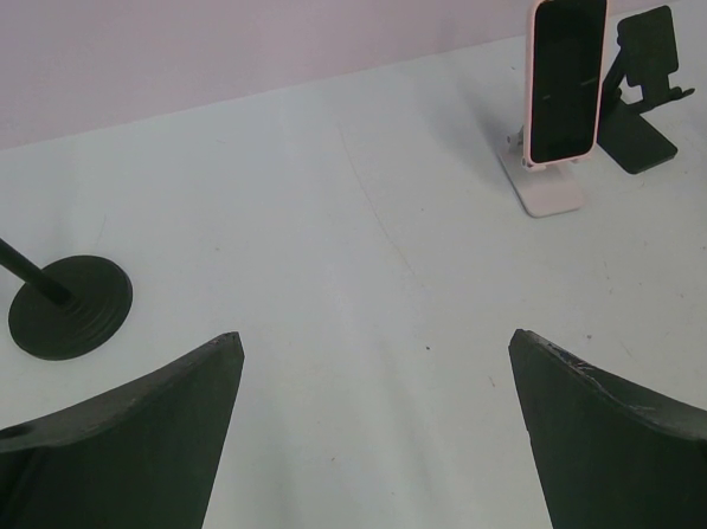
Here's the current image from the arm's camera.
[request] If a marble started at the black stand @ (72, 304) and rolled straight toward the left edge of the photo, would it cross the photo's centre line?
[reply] No.
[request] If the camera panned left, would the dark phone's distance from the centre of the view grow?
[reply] Yes.
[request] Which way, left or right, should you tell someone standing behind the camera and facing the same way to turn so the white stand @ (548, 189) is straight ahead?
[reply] Right.
